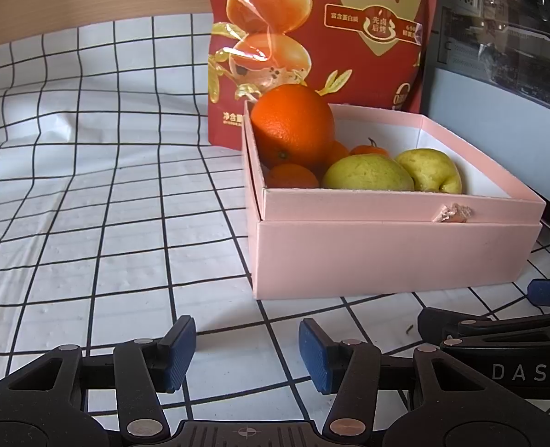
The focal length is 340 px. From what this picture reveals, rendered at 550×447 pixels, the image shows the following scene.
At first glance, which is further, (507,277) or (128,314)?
(507,277)

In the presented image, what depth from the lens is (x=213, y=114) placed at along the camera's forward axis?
38.0 centimetres

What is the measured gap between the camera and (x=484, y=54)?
35.4cm

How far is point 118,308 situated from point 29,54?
1.210 feet

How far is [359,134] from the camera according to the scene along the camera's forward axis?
0.340 meters

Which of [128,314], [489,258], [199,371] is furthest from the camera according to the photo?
[489,258]

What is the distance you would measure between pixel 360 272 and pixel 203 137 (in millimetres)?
279

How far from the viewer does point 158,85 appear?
0.392 metres

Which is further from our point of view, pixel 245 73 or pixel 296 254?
pixel 245 73

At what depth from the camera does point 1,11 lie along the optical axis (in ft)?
0.874

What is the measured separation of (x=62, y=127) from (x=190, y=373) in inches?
11.91

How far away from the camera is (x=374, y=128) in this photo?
341 mm

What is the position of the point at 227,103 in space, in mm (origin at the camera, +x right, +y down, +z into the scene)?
(-51, -135, 367)

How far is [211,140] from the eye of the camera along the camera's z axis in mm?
396

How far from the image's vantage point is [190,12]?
35.9 centimetres

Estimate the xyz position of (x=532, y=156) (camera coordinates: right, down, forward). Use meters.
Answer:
(0.260, -0.071, 0.270)

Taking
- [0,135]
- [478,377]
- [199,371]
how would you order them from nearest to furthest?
[478,377] < [199,371] < [0,135]

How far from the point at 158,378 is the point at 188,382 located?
0.178ft

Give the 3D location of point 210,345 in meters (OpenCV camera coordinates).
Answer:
(-0.031, 0.060, 0.162)

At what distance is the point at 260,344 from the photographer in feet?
0.542

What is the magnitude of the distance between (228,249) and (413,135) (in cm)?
24.9

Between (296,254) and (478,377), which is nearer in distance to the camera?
(478,377)

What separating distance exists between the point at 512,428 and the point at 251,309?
150 millimetres
